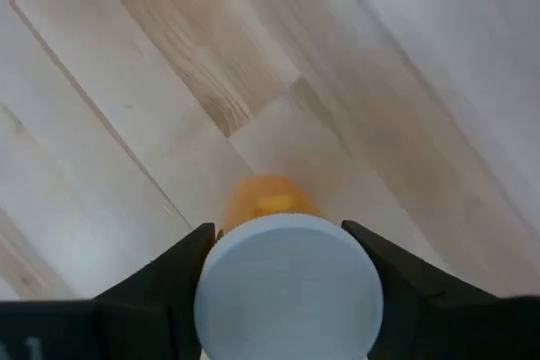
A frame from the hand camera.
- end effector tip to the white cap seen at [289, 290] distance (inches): 1.6
